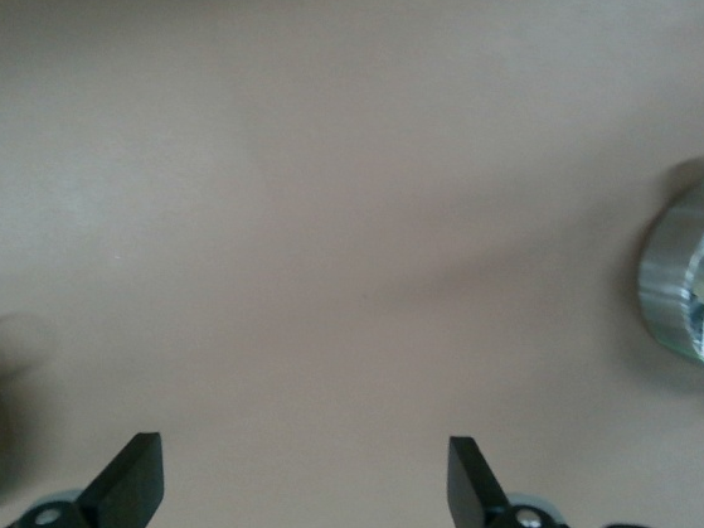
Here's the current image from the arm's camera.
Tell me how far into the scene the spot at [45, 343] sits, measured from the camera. 53.9 centimetres
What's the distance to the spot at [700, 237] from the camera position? 49.7 centimetres
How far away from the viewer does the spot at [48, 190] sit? 51.0 centimetres
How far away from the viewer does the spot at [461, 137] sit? 53.2 centimetres
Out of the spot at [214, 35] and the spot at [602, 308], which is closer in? The spot at [214, 35]
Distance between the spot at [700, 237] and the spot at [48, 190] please 68.0 centimetres
